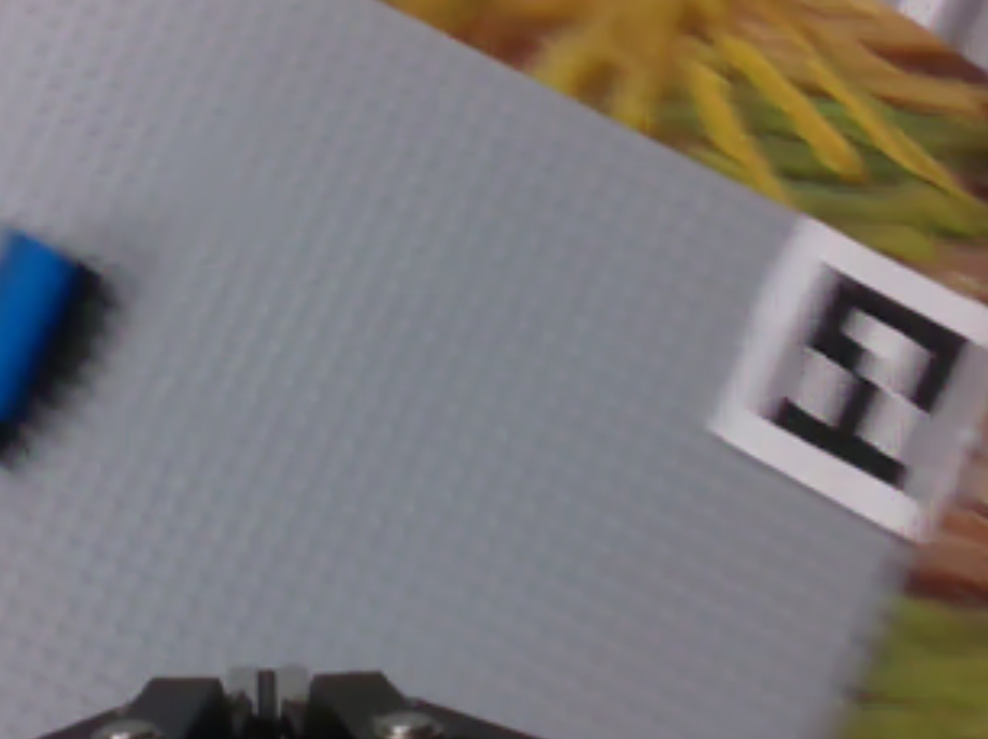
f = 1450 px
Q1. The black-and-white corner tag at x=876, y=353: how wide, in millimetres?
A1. 76

